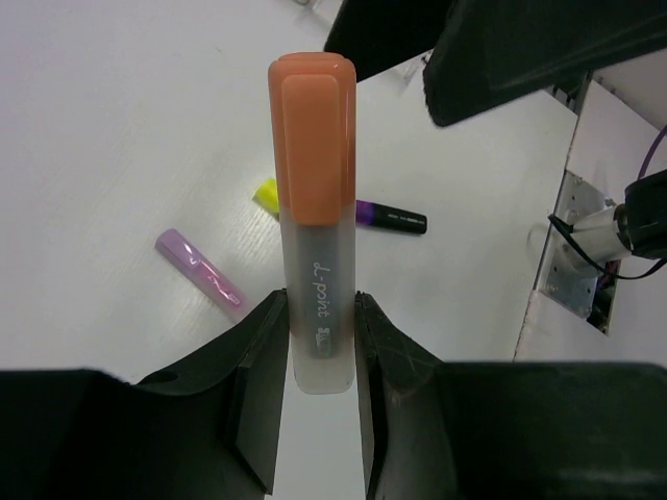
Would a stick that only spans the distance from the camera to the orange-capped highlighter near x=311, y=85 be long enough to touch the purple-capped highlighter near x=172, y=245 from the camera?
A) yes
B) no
B)

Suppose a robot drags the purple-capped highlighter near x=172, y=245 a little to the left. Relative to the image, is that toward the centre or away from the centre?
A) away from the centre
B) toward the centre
A)

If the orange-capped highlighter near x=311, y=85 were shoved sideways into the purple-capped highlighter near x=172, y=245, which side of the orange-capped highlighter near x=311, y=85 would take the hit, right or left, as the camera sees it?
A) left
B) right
A)

